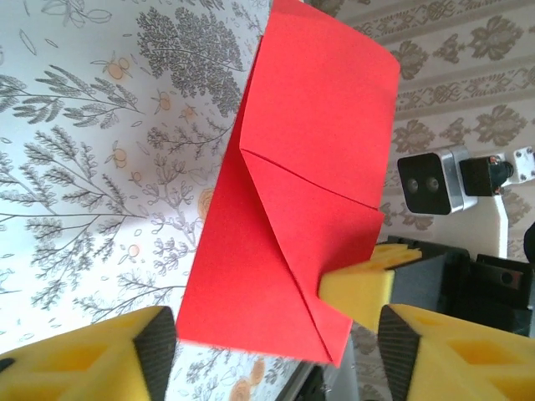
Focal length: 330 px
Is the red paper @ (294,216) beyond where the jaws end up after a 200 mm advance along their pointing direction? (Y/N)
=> N
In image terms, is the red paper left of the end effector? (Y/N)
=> N
